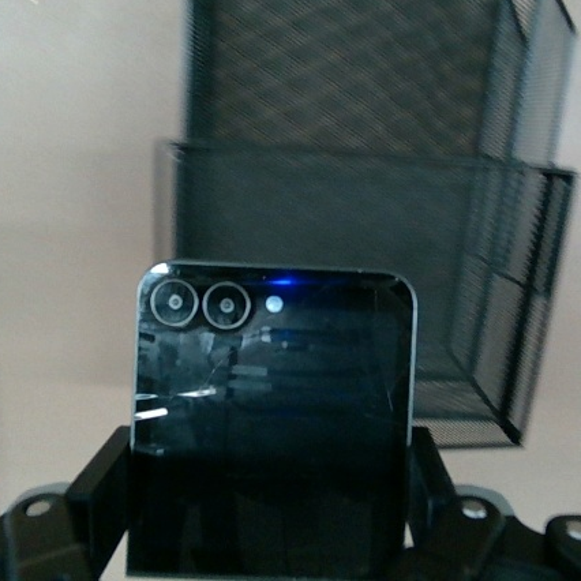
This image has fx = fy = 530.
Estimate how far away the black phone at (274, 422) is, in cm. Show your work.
Real size ≈ 7.4 cm
Edges: (132, 415), (410, 429)
Size in pixels = √((410 - 132)² + (429 - 415)²) = 278 px
Depth = focal length · real size / size in pixels = 530 · 7.4 / 278 = 14.1 cm
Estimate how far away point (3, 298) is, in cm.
46.1
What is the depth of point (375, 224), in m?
0.476
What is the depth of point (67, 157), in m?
0.437
